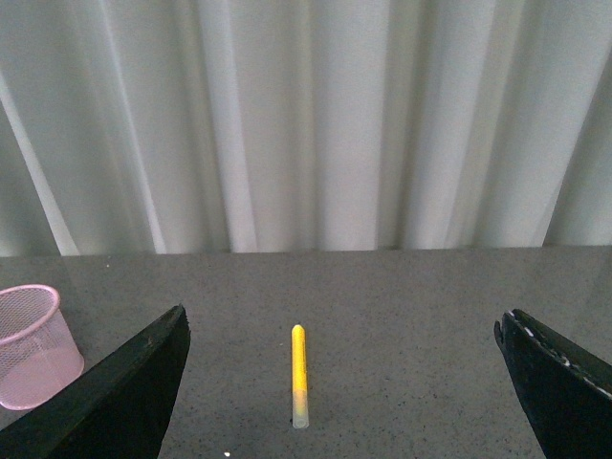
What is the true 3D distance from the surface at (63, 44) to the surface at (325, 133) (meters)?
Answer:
0.378 m
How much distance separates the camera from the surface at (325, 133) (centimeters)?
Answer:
57.6 cm
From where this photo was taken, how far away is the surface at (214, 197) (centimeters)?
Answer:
65.0 cm
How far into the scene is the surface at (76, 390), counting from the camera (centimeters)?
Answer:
6.8 cm
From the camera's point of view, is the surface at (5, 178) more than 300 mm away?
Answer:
yes
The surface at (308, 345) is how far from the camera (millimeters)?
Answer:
460 mm
